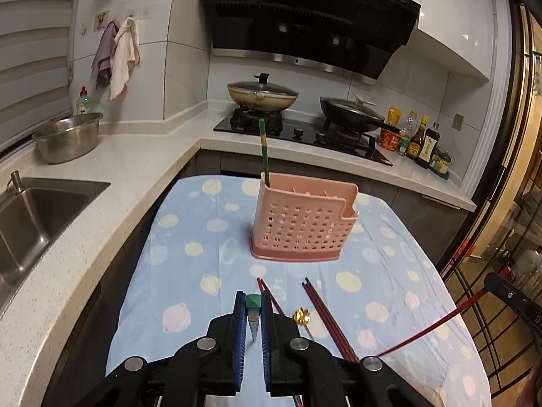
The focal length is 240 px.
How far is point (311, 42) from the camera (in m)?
0.839
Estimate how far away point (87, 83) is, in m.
0.604
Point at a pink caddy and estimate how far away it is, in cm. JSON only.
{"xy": [302, 227], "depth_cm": 39.6}
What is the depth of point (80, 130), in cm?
53.6
